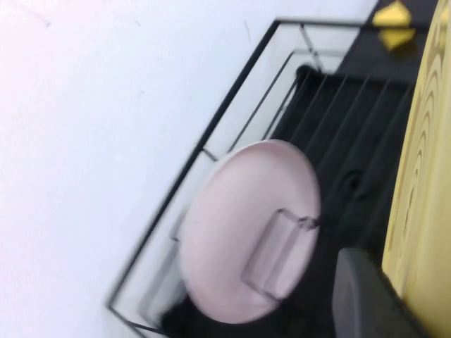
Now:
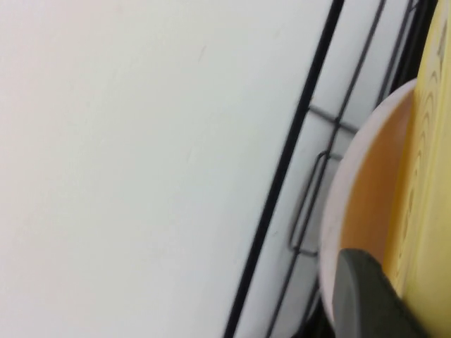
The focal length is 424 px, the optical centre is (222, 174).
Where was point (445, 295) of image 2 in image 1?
on the gripper
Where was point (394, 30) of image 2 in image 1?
[268, 117]
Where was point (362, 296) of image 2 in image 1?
on the gripper
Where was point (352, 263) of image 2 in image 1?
on the gripper
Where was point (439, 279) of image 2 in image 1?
on the gripper
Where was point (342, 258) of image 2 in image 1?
on the gripper
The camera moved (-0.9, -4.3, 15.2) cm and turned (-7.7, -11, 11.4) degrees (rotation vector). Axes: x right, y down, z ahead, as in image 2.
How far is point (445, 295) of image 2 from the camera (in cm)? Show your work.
Same point in image 1: it moves with the camera, so can't triangulate
Depth ≈ 9.4 cm
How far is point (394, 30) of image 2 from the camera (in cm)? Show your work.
Same point in image 1: (268, 117)
Lens distortion: small
Corrected for the turn = (268, 117) rotated by (7.7, 11, -11.4) degrees = (336, 37)
Parallax in x = 336 - 394 = -58 px
Pixels from centre = 336 - 222 = 114 px
Depth = (focal length · move right - pixels from centre · move ahead) / parallax = (424 · (-0.9) - 114 · 15.2) / (-58) = (-381.6 - 1732.8) / (-58) = -2114.4 / (-58) = 36.5 cm
